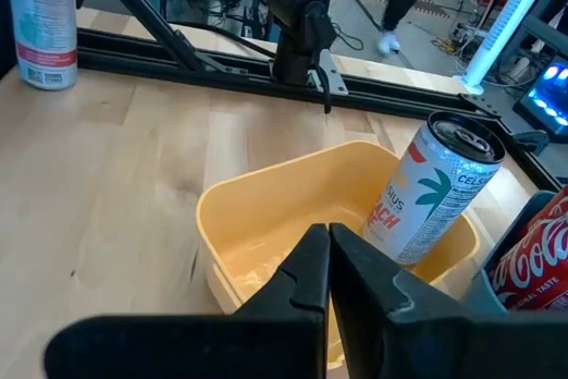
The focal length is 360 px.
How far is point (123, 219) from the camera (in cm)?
31.1
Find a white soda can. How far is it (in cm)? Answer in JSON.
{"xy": [454, 154], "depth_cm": 21.9}
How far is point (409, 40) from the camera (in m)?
3.65
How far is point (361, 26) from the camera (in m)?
3.57
